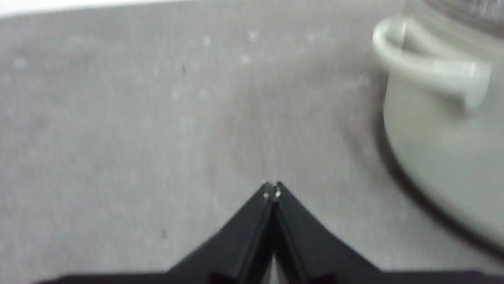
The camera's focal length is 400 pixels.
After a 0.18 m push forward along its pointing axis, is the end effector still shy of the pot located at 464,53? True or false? False
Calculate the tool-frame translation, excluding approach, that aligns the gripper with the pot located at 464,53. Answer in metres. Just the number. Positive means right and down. (0.099, -0.029)
